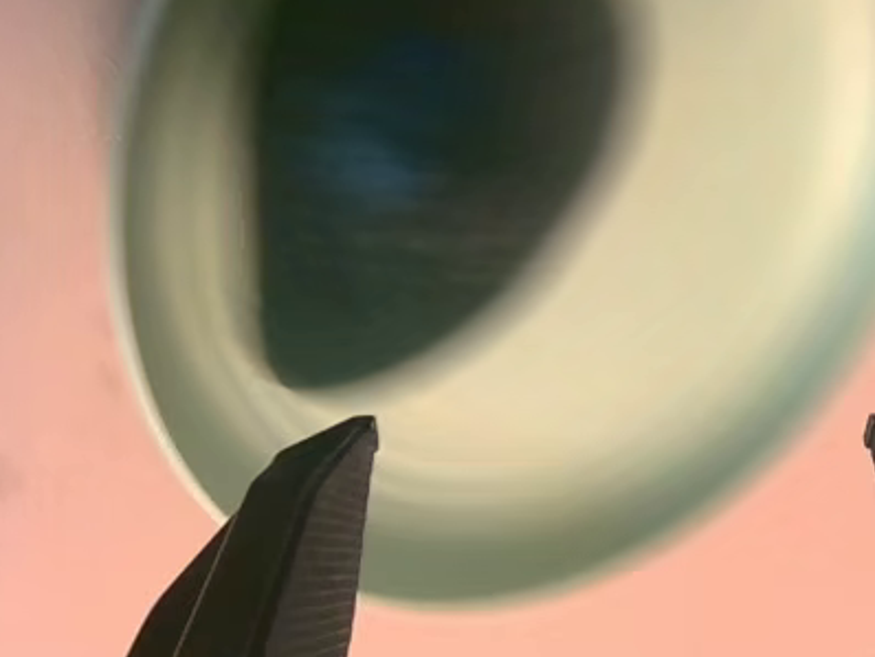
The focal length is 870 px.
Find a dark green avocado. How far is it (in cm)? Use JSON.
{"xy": [429, 110], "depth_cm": 16.8}
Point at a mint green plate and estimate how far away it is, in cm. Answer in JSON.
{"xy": [803, 198], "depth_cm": 22.9}
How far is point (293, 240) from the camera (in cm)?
17.1
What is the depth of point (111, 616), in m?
0.200
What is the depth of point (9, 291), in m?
0.152
